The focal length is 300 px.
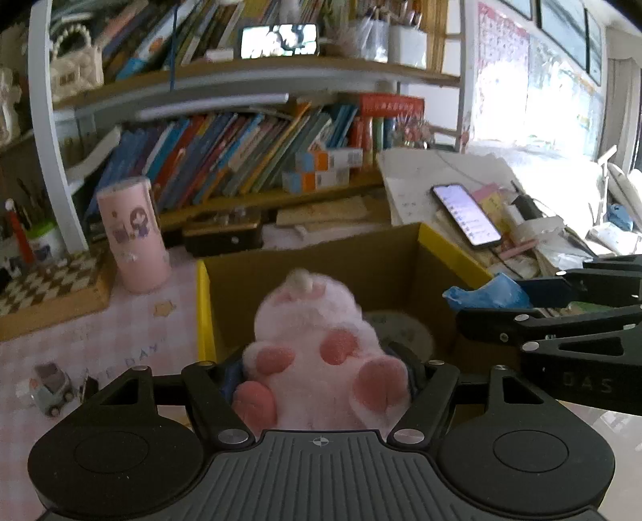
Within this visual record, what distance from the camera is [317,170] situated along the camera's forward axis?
2.015ft

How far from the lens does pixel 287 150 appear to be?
61.1cm

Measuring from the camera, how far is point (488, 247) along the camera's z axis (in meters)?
0.449

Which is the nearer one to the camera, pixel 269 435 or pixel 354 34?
pixel 269 435

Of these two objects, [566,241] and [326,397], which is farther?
[566,241]

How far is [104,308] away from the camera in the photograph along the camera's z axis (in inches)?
14.39

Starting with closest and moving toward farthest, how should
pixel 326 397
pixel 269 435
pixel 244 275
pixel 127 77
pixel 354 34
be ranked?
pixel 269 435 < pixel 326 397 < pixel 244 275 < pixel 127 77 < pixel 354 34

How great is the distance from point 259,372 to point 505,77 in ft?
5.216

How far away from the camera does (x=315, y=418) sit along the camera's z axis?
9.8cm

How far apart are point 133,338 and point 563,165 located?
226.6 cm

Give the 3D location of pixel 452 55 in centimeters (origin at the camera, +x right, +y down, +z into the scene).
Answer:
(35.9, -61.2, 60.8)

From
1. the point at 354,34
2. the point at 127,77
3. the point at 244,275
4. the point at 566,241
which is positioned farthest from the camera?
the point at 566,241

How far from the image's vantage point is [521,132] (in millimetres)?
1198

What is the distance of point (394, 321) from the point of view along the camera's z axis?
305 millimetres

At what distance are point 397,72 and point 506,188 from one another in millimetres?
350

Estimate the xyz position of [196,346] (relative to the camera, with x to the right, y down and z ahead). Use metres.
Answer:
(-0.147, 0.082, 0.323)

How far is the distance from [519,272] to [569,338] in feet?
1.262

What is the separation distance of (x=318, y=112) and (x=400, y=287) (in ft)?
1.544

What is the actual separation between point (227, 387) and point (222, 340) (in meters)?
0.207

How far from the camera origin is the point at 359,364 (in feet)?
0.343

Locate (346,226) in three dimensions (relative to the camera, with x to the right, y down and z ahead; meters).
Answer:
(0.045, -0.094, 0.562)

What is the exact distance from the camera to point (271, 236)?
1.767 ft

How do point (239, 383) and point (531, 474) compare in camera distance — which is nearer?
point (531, 474)
